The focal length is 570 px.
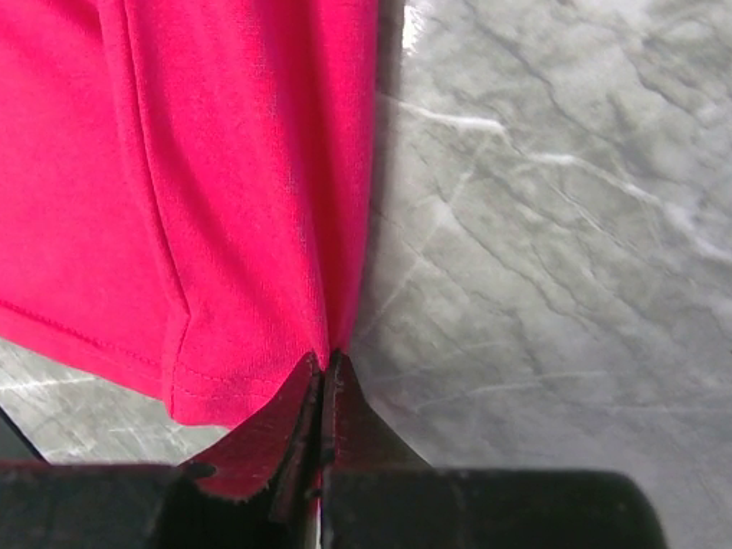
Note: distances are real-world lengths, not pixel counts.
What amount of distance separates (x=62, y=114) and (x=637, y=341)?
161 mm

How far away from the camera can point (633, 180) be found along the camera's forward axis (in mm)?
104

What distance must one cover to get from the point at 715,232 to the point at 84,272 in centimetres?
17.6

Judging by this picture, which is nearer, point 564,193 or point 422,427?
point 564,193

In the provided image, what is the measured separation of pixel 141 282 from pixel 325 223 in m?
0.075

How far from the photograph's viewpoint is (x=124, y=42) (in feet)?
0.445

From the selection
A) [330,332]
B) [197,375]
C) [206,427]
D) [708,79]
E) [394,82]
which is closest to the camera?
[708,79]

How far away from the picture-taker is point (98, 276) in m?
0.182

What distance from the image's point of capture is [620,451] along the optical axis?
12.7 cm

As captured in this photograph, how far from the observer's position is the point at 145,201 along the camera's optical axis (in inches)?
5.97

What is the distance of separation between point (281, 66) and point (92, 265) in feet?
0.336

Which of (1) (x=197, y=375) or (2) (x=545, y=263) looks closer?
(2) (x=545, y=263)

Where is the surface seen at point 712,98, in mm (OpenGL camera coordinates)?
(56, 29, -94)

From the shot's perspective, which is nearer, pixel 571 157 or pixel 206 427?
pixel 571 157

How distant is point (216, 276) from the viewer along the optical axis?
0.153m

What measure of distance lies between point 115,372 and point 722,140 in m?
0.189

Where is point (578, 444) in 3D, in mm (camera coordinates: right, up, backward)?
(49, -40, -131)

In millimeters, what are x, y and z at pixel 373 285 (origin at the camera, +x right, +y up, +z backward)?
(2, -3, -139)

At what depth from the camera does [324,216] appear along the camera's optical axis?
13.1cm

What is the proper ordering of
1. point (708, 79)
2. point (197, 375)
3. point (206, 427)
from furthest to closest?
point (206, 427) > point (197, 375) > point (708, 79)

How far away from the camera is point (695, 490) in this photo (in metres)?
0.123

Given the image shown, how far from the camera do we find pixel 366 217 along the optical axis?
12.8 cm

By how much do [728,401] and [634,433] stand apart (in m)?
0.020
